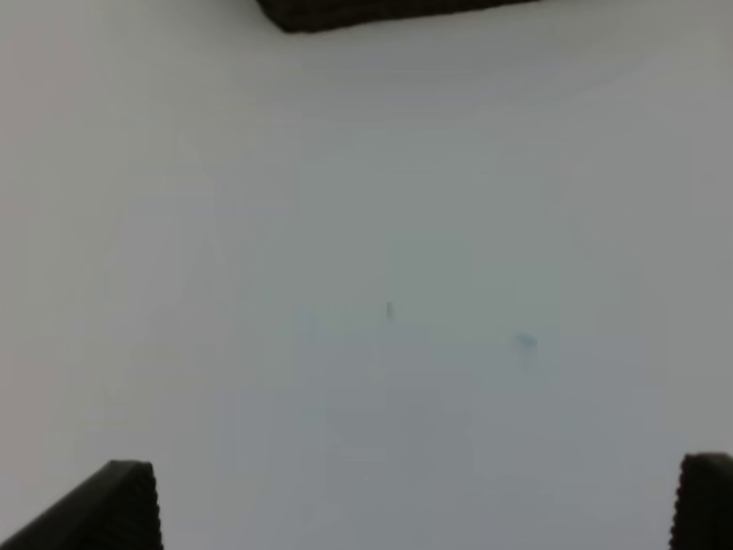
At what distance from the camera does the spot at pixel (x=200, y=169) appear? 471 millimeters
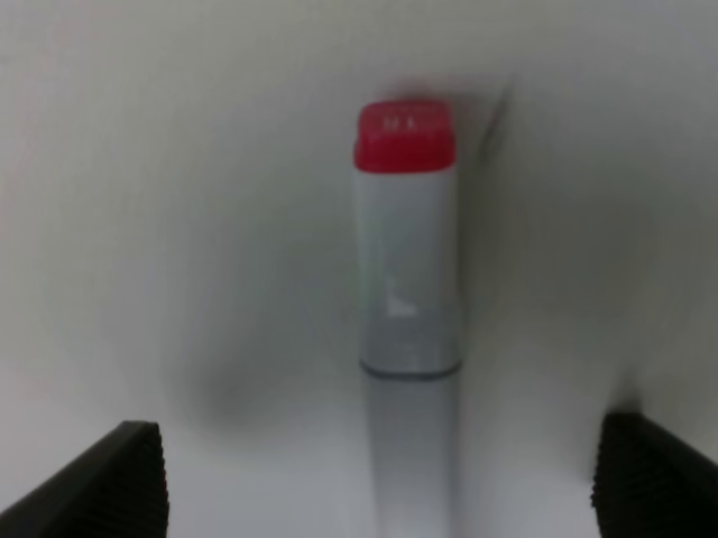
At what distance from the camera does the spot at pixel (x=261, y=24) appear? 93 millimeters
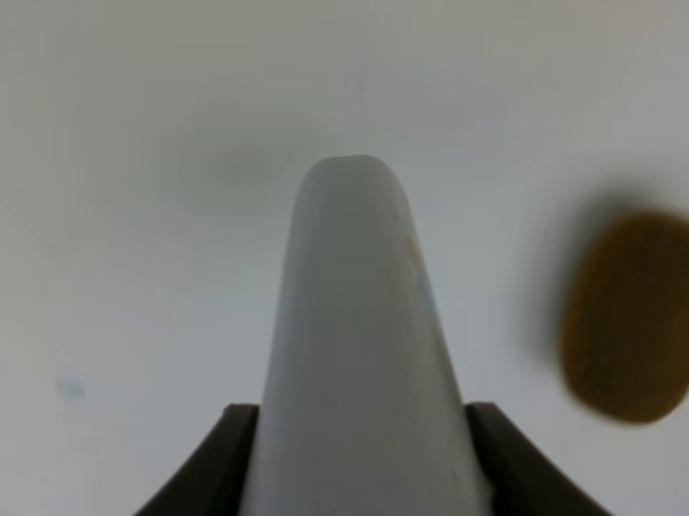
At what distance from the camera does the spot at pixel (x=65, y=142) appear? 238 millimeters
